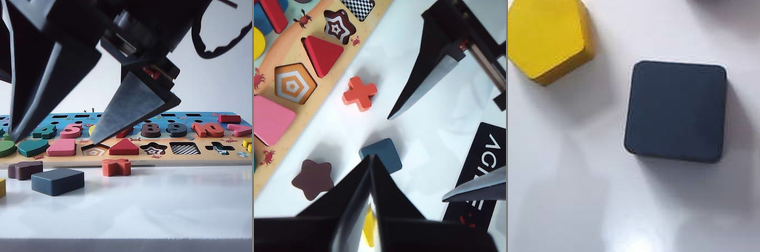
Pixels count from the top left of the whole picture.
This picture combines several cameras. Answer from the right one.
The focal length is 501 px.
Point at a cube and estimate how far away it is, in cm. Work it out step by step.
Pixel: (676, 108)
Endpoints: (627, 108), (725, 115)
Size in the image = sqrt((725 - 627)^2 + (115 - 108)^2) = 98 px
True size: about 3.3 cm
Distance = focal length * true size / size in the image = 501 * 3.3 / 98 = 16.9 cm
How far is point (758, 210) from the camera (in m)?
0.174
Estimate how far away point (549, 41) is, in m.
0.183
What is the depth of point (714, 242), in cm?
17.4
